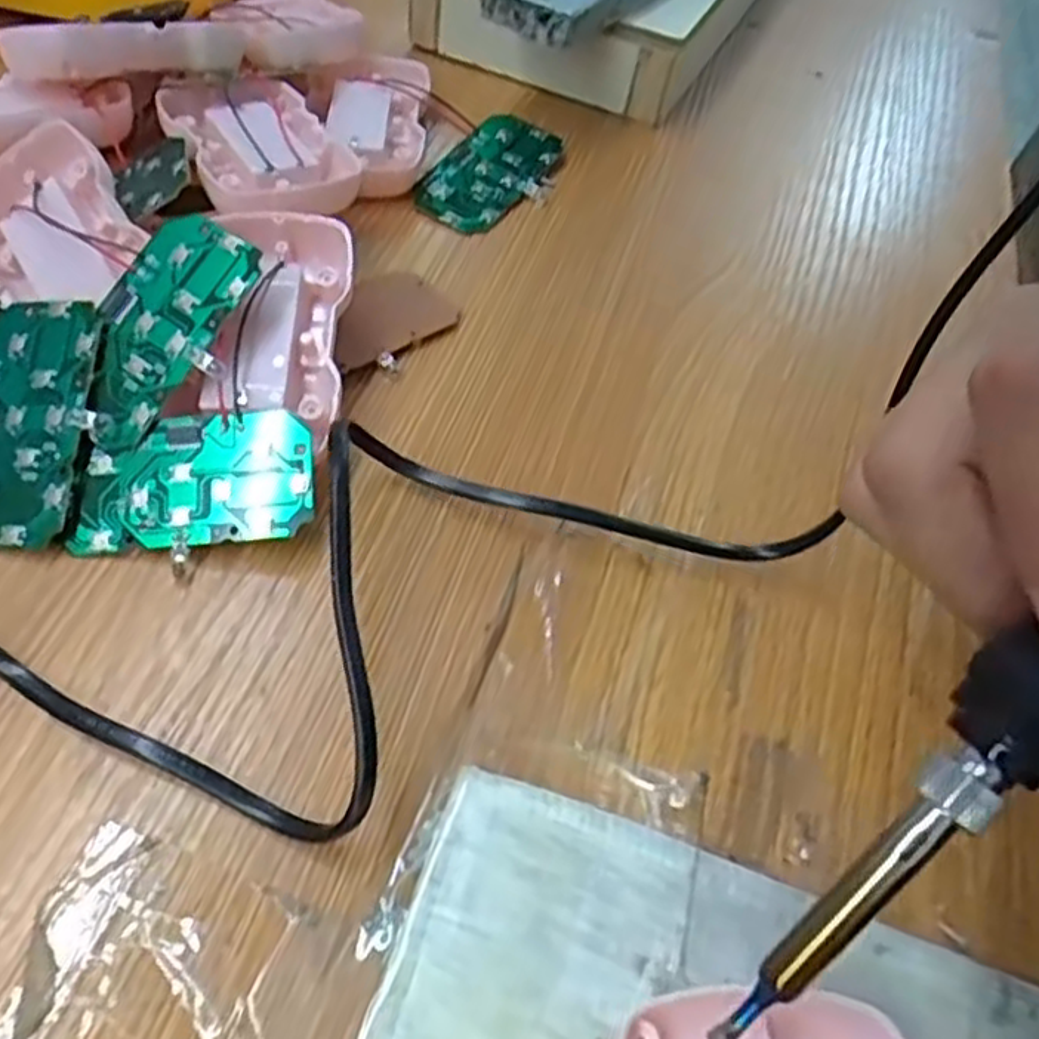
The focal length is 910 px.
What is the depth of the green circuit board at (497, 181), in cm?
38.3
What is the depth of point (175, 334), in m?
0.270
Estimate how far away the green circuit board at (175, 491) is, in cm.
26.0
